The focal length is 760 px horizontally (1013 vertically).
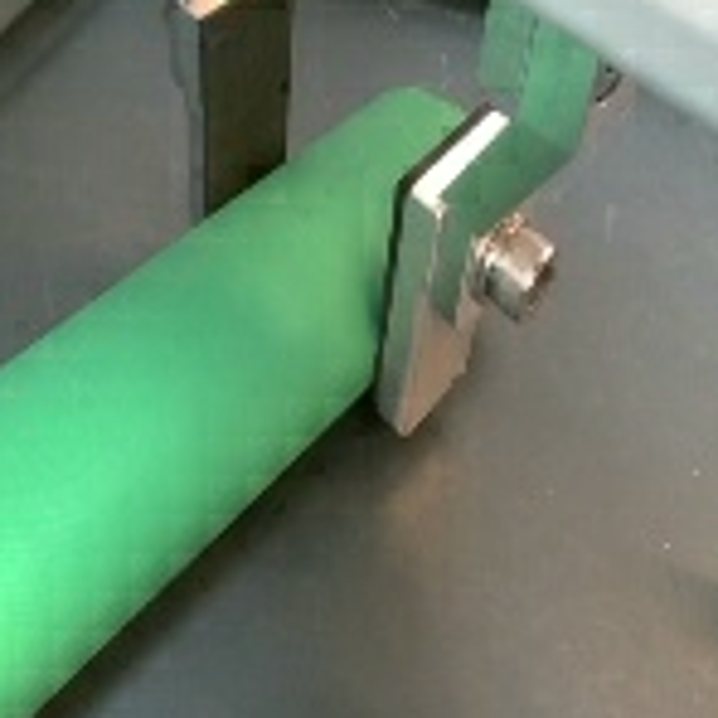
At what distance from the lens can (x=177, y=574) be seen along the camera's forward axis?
0.13 m

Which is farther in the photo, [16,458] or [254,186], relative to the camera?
[254,186]

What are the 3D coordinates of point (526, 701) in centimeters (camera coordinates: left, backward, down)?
(-2.6, -12.1, 4.1)

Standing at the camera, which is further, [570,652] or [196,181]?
[196,181]

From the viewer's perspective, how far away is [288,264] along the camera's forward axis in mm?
141

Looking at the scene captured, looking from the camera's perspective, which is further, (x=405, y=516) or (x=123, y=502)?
(x=405, y=516)

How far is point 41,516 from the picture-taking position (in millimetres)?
107

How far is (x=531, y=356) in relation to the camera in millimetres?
165

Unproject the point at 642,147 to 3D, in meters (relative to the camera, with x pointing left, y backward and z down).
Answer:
(-0.074, -0.213, -0.041)

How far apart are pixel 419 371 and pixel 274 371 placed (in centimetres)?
2.7

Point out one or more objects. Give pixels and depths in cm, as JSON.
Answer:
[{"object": "long bright green peg", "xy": [55, 545], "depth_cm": 10.8}]

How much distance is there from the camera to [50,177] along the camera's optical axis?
7.21 inches

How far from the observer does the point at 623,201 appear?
19.8cm

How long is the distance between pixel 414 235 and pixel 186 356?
4.0 centimetres

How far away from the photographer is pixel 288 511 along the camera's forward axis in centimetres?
13.6

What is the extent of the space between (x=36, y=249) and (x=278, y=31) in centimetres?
6.6

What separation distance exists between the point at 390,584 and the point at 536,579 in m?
0.03

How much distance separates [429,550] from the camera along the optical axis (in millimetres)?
135
